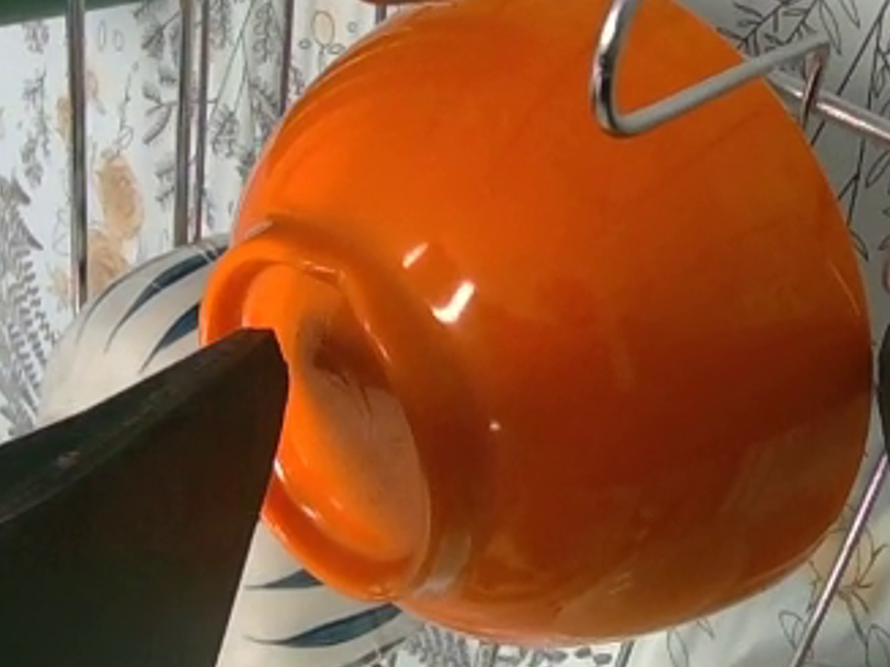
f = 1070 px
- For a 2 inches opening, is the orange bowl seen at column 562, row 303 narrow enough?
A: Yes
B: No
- B: No
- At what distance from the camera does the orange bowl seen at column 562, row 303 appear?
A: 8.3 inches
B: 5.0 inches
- B: 5.0 inches
